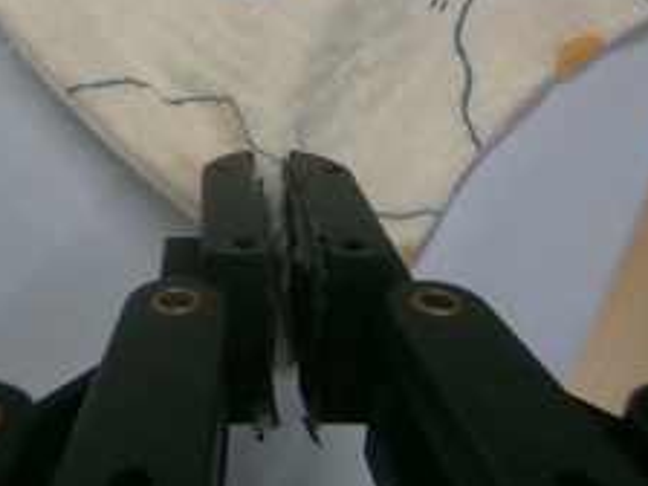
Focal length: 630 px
The real-world distance between the cloth at (339, 7) and the surface at (339, 192) is approximately 0.077 m.
The real-world distance between the surface at (1, 247) and the surface at (594, 310) is approximately 0.127 m.
The real-world distance between the surface at (7, 418) and the surface at (571, 15) is approximately 0.178 m.
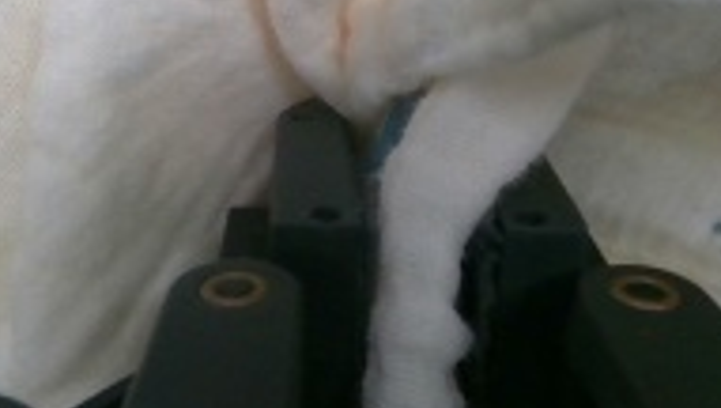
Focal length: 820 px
The real-world distance between the surface at (224, 375) and the surface at (420, 54) is approximately 0.045 m.
The real-world distance between the surface at (432, 255) and the surface at (296, 126) is approximately 0.027 m.
The real-world distance between the surface at (613, 153) and the surface at (481, 111) is approximately 0.027 m.
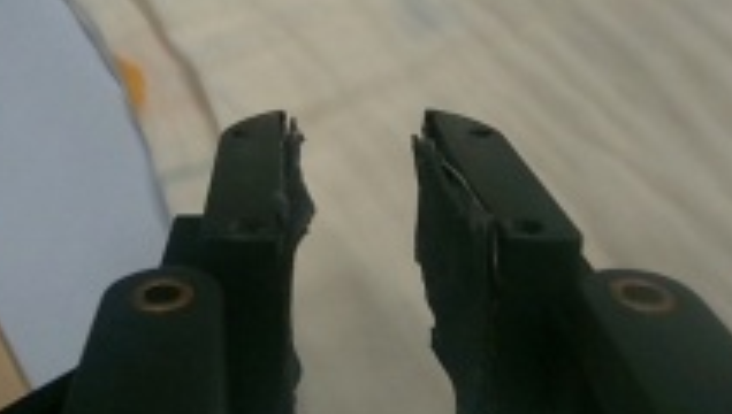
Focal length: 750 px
The real-world distance between the surface at (650, 253) and the surface at (547, 229) is approximately 0.086 m.
The real-world distance between the surface at (726, 39) and the surface at (464, 12) is approximately 0.059 m.
The real-world distance between the surface at (516, 12) and the surface at (595, 208) is approximately 0.056 m.
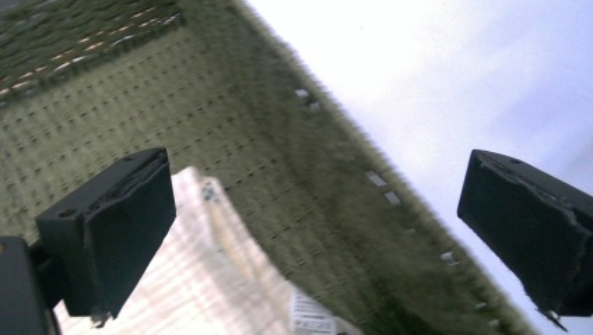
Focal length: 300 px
The real-world distance between the white cloth at (210, 278) and the surface at (4, 150) is approximately 0.214 m.
The real-world distance between the surface at (272, 193) and the surface at (427, 267) is approximately 0.128 m.
The real-world distance between the surface at (203, 116) and the surface at (427, 55) is approximately 0.212 m.
